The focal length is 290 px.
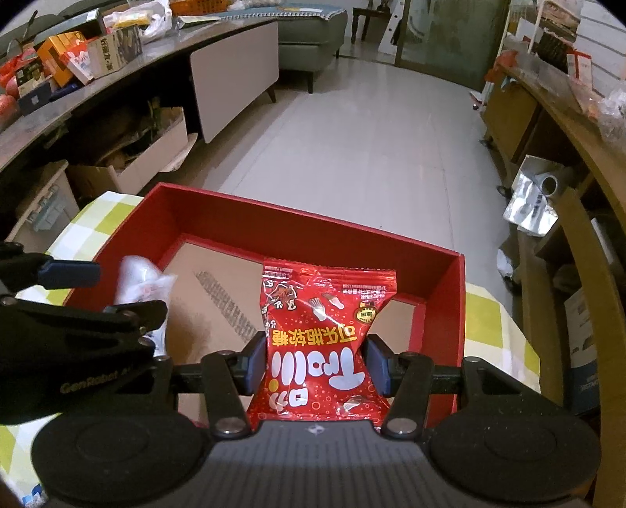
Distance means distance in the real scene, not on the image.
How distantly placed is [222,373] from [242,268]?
20.1cm

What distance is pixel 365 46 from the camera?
208.5 cm

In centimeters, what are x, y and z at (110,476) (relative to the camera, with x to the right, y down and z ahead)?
(-3.6, 3.6, 3.2)

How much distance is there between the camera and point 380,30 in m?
2.086

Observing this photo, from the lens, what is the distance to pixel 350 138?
0.933m

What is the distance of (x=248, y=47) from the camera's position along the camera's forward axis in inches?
27.61

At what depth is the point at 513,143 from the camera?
705mm

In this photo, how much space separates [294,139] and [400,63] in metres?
1.502

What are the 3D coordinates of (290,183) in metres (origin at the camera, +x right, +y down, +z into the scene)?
(-0.069, -0.245, 0.774)

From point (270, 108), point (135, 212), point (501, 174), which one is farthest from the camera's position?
point (270, 108)

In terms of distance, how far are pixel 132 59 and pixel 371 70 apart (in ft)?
5.223

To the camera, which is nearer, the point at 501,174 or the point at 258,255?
the point at 258,255

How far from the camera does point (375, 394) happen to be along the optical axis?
4.90 inches

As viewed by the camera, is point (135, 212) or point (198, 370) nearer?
point (198, 370)

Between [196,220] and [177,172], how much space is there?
0.652 m

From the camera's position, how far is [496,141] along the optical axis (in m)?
0.832

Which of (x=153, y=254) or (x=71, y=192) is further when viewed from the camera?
(x=71, y=192)

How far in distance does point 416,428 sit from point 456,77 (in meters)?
2.373

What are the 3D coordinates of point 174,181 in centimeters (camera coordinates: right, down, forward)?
(-41.7, -26.9, 76.5)

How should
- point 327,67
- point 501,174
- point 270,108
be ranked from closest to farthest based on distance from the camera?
point 501,174
point 270,108
point 327,67

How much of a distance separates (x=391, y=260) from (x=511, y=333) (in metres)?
0.165

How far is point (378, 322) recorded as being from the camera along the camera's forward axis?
0.248m

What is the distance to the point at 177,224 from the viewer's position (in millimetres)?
283
